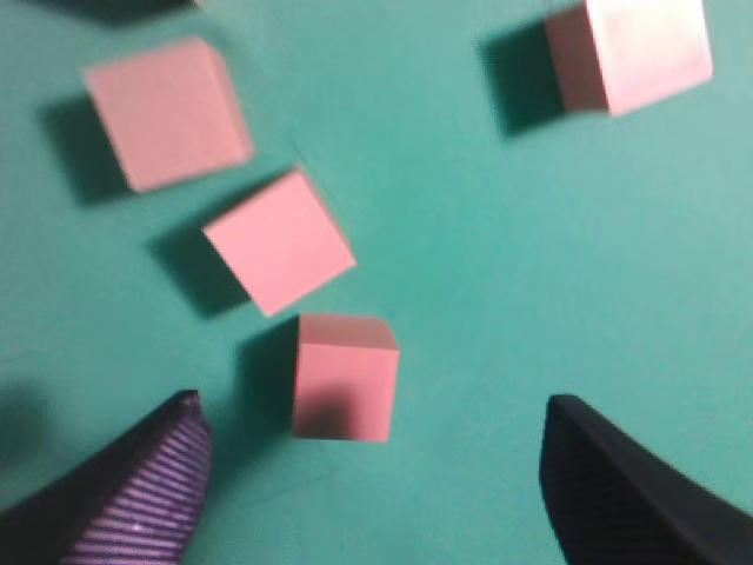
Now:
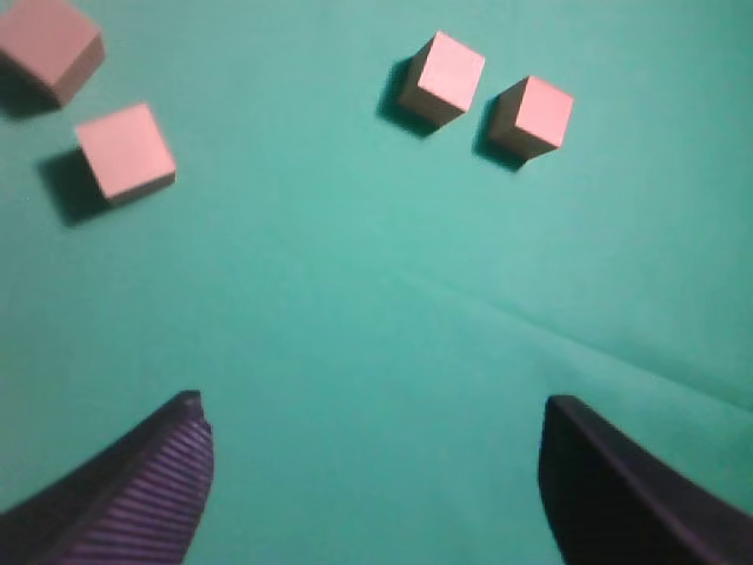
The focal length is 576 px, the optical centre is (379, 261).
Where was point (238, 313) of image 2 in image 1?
[676, 265]
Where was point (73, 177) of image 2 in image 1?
[520, 60]
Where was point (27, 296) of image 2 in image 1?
[445, 212]
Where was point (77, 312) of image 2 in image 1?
[495, 239]
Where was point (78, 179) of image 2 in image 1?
[525, 63]
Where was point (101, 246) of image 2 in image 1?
[536, 159]
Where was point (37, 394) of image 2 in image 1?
[439, 328]
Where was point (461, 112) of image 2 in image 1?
out of view
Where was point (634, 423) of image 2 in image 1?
out of view
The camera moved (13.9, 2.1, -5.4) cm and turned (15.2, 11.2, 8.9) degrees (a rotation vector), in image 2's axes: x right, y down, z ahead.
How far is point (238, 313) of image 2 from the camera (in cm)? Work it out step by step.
Same point in image 1: (676, 265)
Lens distortion: small
Corrected for the turn = (676, 265) rotated by (-15.2, -11.2, -8.9) degrees = (559, 379)
Shift in x = 559 - 238 = 321 px
Pixels from centre = 559 - 379 = 180 px
Depth = (focal length * move right - pixels from centre * move ahead) / shift = (576 * 13.9 - 180 * (-5.4)) / 321 = (8006.4 - (-972)) / 321 = 8978.4 / 321 = 28.0 cm
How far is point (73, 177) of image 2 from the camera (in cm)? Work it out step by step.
Same point in image 1: (520, 60)
Lens distortion: small
Corrected for the turn = (520, 60) rotated by (-15.2, -11.2, -8.9) degrees = (381, 214)
Shift in x = 381 - 73 = 308 px
Pixels from centre = 381 - 379 = 2 px
Depth = (focal length * move right - pixels from centre * move ahead) / shift = (576 * 13.9 - 2 * (-5.4)) / 308 = (8006.4 - (-10.8)) / 308 = 8017.2 / 308 = 26.0 cm
